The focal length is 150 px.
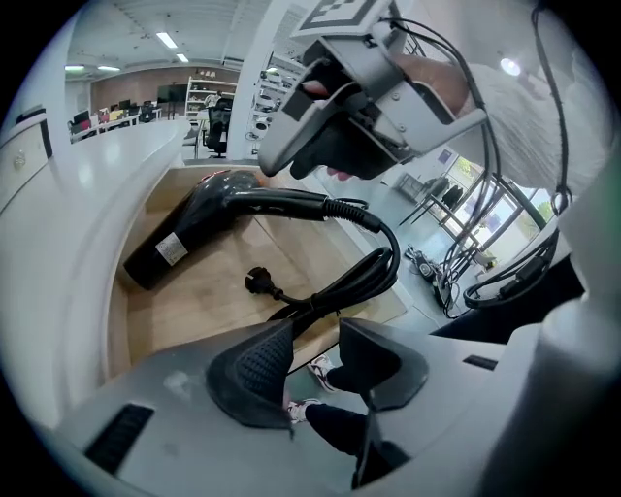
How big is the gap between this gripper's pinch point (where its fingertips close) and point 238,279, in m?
0.132

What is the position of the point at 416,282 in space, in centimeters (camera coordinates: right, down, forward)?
(120.1, 39.6, 147.2)

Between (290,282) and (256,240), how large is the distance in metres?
0.094

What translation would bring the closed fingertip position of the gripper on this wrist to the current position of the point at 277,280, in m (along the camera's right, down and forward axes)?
(-0.057, -0.009, 0.092)

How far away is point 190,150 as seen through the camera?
174.7 centimetres

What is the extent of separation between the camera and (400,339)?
6.0 cm

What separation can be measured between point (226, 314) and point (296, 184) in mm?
200

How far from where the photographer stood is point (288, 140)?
0.105 m

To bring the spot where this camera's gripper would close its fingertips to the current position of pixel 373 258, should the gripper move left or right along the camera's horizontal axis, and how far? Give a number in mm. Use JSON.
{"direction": "right", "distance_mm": 38}

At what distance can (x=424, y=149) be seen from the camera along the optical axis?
7.1cm

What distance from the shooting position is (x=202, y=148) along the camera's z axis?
179.7cm

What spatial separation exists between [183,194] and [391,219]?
2499 mm

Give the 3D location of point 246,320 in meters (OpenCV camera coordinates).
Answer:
(-0.077, 0.085, 0.154)

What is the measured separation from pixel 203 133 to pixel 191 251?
2785 millimetres

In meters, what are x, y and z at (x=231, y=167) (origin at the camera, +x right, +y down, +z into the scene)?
(-0.150, -0.151, 0.230)

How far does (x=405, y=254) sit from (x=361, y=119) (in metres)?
1.967

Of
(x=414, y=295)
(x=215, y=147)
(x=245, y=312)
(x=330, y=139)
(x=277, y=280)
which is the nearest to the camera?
(x=330, y=139)

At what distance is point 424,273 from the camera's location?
5.096 feet

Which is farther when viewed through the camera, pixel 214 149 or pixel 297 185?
pixel 214 149

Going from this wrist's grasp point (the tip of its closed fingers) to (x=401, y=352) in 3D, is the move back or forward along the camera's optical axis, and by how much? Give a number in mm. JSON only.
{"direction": "back", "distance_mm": 61}

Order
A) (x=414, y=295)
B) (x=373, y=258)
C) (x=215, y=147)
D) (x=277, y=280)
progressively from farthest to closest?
(x=215, y=147), (x=414, y=295), (x=277, y=280), (x=373, y=258)

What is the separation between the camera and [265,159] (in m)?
0.122

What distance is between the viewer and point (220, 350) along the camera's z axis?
50mm

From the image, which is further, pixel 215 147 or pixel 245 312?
pixel 215 147

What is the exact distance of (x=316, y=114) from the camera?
8.5 cm

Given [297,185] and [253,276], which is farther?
[297,185]

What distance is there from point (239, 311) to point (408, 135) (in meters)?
0.230
